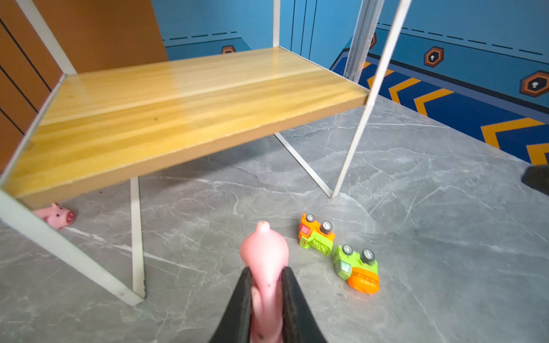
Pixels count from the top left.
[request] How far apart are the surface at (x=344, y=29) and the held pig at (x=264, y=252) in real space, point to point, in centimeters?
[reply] 72.3 cm
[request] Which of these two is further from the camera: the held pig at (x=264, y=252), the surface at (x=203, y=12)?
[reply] the surface at (x=203, y=12)
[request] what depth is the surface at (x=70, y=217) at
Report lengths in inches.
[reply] 10.7 in
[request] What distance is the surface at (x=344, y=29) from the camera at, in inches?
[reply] 23.8 in
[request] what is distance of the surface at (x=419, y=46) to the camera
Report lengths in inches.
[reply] 20.6 in
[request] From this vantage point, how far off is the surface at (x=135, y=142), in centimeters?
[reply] 13.8 cm
